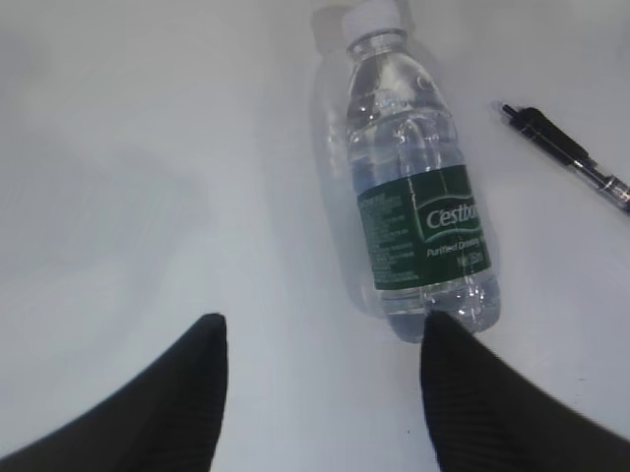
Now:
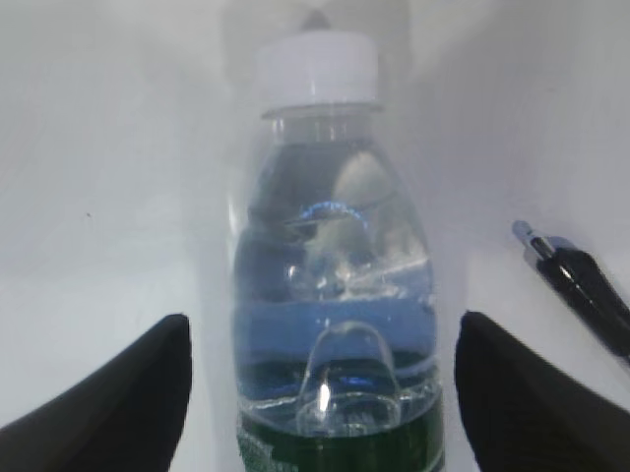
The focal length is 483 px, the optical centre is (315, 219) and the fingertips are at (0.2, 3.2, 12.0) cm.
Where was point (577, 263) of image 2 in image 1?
[530, 113]
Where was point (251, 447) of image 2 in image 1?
[372, 203]
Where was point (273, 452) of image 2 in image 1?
[385, 195]
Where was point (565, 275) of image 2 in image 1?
[523, 122]
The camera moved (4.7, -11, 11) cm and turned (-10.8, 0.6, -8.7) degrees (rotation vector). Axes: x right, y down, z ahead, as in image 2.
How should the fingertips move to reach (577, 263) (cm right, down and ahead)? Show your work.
In image 1: (530, 113)
Lens distortion: small
With the camera's turn undone = (530, 113) rotated by (10.8, -0.6, 8.7) degrees = (557, 50)
Parallax in y = 50 - 263 = -213 px
Pixels from centre = 50 - 219 = -169 px
Depth = (focal length * move down - pixels from centre * move ahead) / parallax = (483 * (-11) - (-169) * 11) / (-213) = (-5313 - (-1859)) / (-213) = -3454 / (-213) = 16.2 cm
Right of the camera = (x - centre x) * depth / focal length = (577 - 315) * 16.2 / 483 = 8.8 cm
Down from the camera = (y - centre y) * depth / focal length = (263 - 219) * 16.2 / 483 = 1.5 cm
From the fingertips = (right, down, depth) - fingertips = (8.8, 1.5, 16.2) - (0.2, 3.2, 12.0) = (8.6, -1.7, 4.2) cm
Between the fingers? no
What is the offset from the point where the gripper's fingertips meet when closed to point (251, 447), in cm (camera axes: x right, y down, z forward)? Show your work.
In image 1: (372, 203)
Lens distortion: small
With the camera's turn undone = (372, 203) rotated by (10.8, -0.6, 8.7) degrees = (377, 119)
Parallax in y = 119 - 447 = -328 px
Pixels from centre = 119 - 219 = -100 px
Depth = (focal length * move down - pixels from centre * move ahead) / parallax = (483 * (-11) - (-100) * 11) / (-328) = (-5313 - (-1100)) / (-328) = -4213 / (-328) = 12.8 cm
Right of the camera = (x - centre x) * depth / focal length = (251 - 315) * 12.8 / 483 = -1.7 cm
Down from the camera = (y - centre y) * depth / focal length = (447 - 219) * 12.8 / 483 = 6.0 cm
From the fingertips = (right, down, depth) - fingertips = (-1.7, 6.0, 12.8) - (0.2, 3.2, 12.0) = (-1.9, 2.8, 0.8) cm
Between the fingers? no
